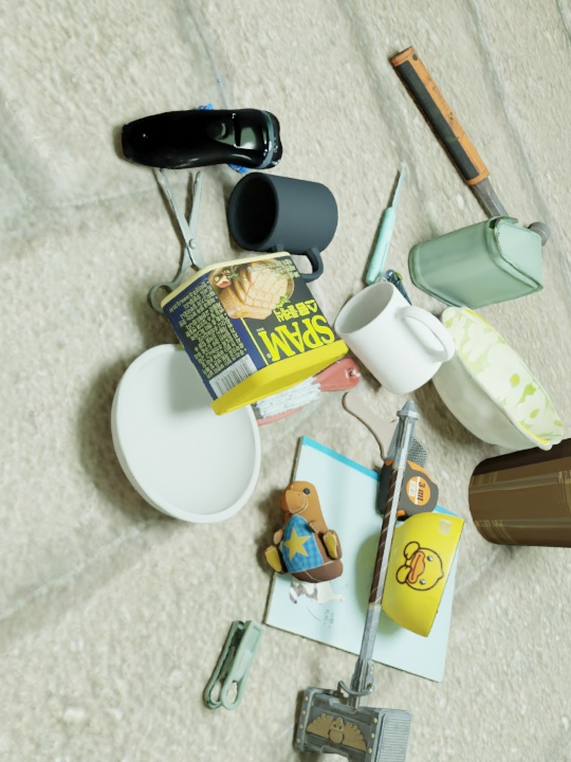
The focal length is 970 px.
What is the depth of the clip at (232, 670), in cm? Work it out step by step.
Edge pixels: (246, 621), (218, 708)
Real size across the view: about 7.6 cm
Size in the image = sqrt((246 - 218)^2 + (708 - 621)^2) = 91 px
Distance from the camera = focal length * real size / size in the image = 970 * 7.6 / 91 = 81.0 cm
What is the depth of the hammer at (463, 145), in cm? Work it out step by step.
Edge pixels: (399, 52), (545, 244)
Real size across the view: about 29.1 cm
Size in the image = sqrt((545 - 399)^2 + (244 - 52)^2) = 241 px
Distance from the camera = focal length * real size / size in the image = 970 * 29.1 / 241 = 117.1 cm
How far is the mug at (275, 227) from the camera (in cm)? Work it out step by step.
Edge pixels: (226, 204), (333, 237)
Real size across the view: about 10.4 cm
Size in the image = sqrt((333 - 226)^2 + (237 - 204)^2) = 112 px
Distance from the camera = focal length * real size / size in the image = 970 * 10.4 / 112 = 90.1 cm
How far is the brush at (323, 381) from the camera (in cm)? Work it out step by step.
Edge pixels: (257, 418), (359, 367)
Real size across the view: about 10.9 cm
Size in the image = sqrt((359 - 257)^2 + (418 - 367)^2) = 114 px
Distance from the camera = focal length * real size / size in the image = 970 * 10.9 / 114 = 92.7 cm
